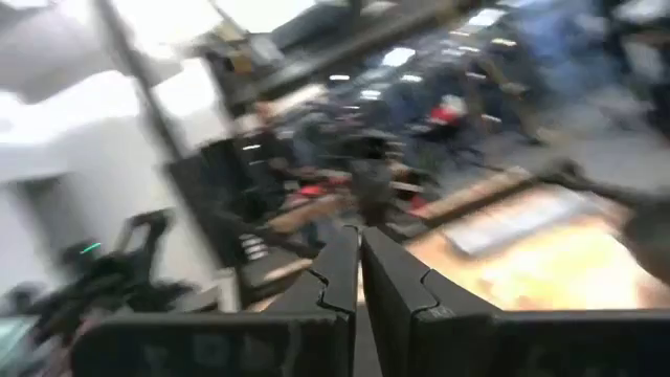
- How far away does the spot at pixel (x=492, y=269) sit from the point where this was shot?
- The spot at pixel (x=492, y=269) sits about 0.51 m away.
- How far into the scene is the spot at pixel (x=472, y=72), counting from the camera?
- Depth: 4.34 m.
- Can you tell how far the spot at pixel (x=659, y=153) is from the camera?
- 2.59 m, roughly.
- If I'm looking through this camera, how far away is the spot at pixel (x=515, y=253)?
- Approximately 0.52 m.
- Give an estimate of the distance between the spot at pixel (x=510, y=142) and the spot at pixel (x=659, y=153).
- Straight line: 1.93 m.
